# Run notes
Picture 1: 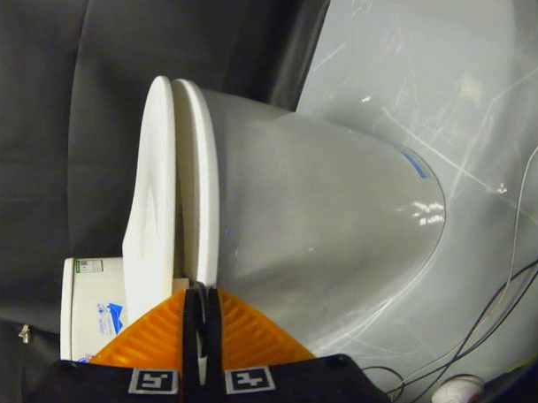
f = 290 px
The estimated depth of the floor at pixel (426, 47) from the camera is 16.1 inches.
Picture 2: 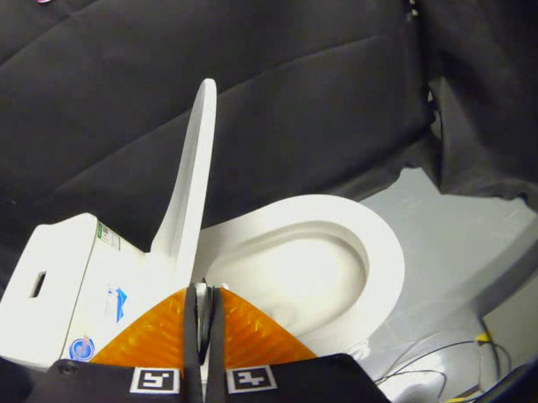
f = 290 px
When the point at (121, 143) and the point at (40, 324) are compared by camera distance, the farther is the point at (121, 143).
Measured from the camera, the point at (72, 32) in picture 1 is 16.3 inches away.
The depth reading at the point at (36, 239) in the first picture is 27.2 inches.
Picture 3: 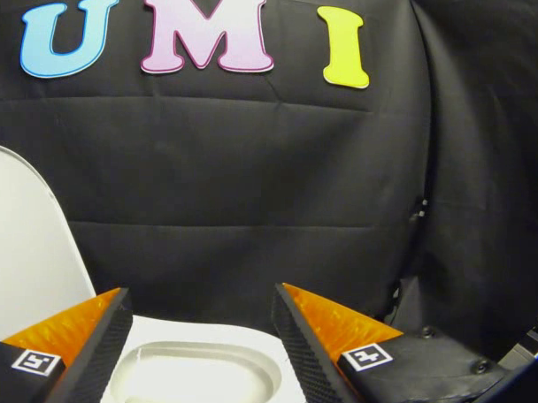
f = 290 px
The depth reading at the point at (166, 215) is 29.2 inches.
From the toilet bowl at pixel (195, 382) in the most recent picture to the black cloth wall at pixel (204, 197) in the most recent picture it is 20.7 inches.
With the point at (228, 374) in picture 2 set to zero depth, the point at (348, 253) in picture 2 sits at 18.0 inches.
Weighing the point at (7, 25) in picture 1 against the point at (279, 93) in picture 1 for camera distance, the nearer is the point at (7, 25) in picture 1.
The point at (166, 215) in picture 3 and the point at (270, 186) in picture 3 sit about 11.6 inches from each other.
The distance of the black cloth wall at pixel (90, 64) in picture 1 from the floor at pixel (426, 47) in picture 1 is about 27.8 inches.
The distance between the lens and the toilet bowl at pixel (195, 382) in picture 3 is 17.0 inches.
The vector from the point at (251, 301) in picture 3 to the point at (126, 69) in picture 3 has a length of 34.0 inches.
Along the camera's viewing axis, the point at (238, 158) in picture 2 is 30.7 inches out.
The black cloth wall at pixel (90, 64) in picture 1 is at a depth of 19.0 inches.
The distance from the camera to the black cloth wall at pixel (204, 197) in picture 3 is 29.9 inches.
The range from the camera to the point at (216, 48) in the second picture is 22.4 inches.
